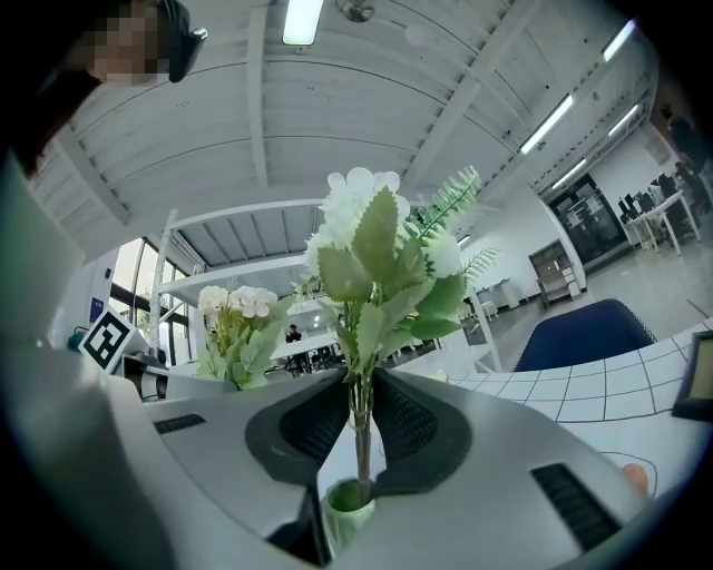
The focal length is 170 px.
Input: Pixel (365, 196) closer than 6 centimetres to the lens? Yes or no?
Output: no
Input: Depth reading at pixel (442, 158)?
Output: around 198 centimetres
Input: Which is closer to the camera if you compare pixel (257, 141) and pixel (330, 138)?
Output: pixel (257, 141)
